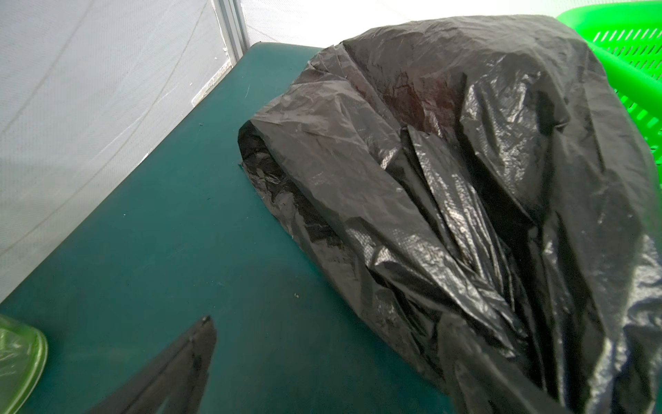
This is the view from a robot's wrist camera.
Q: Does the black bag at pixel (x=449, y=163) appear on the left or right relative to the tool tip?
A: right
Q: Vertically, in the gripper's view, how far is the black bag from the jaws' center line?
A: up: 5.5 cm
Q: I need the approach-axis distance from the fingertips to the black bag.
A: 3.9 cm
